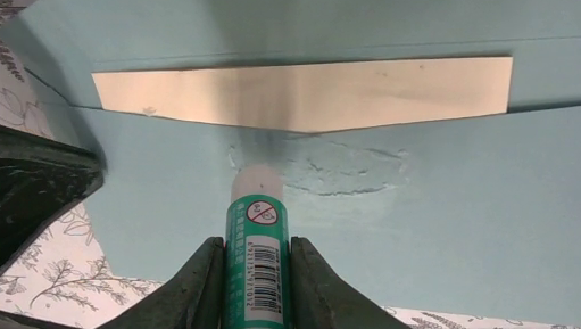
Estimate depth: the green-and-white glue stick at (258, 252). 5.2 in
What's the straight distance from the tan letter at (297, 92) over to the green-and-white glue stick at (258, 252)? 2.3 in
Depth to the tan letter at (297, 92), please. 6.4 in
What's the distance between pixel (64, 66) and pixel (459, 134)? 5.6 in
